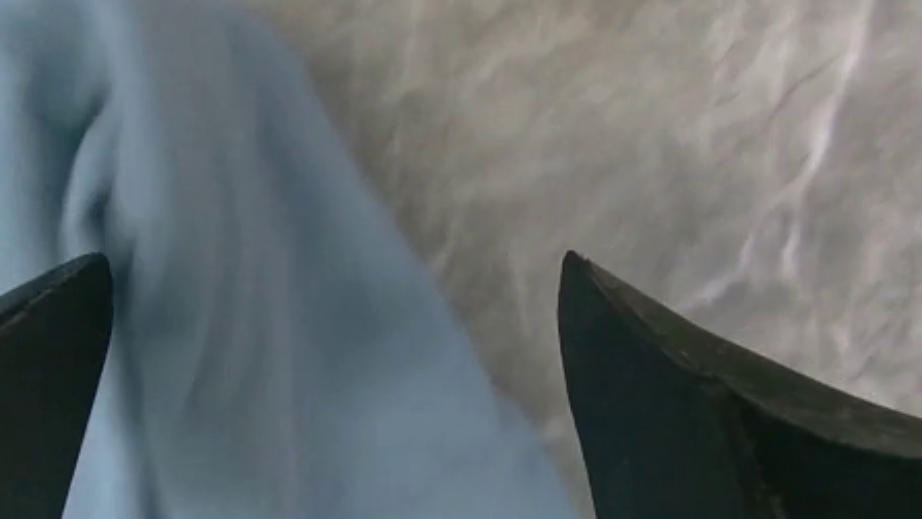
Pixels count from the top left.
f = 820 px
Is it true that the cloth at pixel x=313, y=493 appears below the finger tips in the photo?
Yes.
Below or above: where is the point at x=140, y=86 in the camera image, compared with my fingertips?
Above.
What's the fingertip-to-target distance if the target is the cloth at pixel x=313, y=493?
About 11.8cm.
